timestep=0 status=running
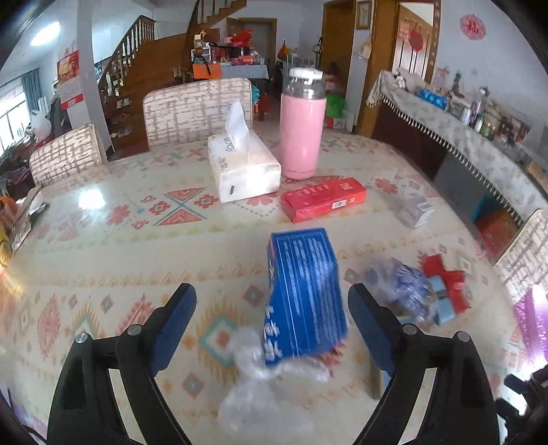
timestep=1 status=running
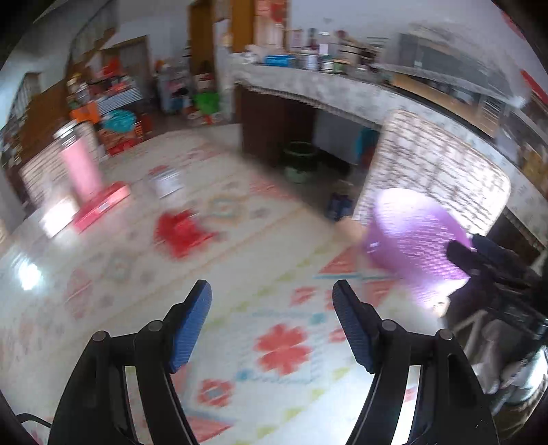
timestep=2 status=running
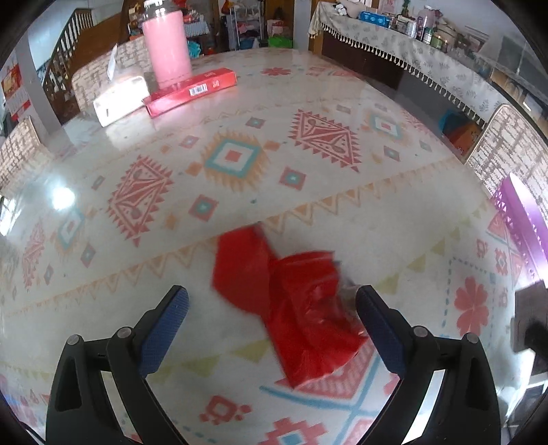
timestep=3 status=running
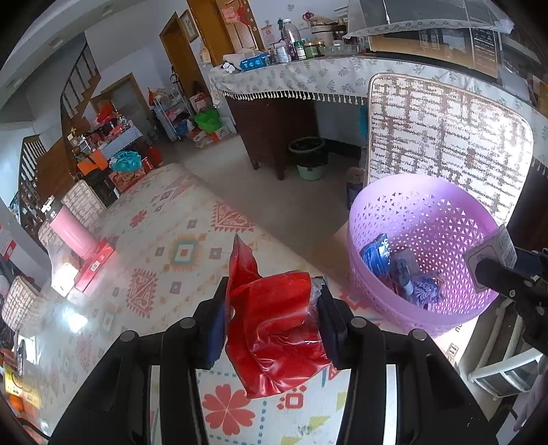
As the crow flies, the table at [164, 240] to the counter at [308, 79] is 903 millimetres.
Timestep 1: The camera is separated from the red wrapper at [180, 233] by 267 millimetres.
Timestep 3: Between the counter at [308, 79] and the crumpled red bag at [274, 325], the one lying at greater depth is the counter.
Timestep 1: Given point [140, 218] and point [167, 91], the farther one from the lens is point [167, 91].
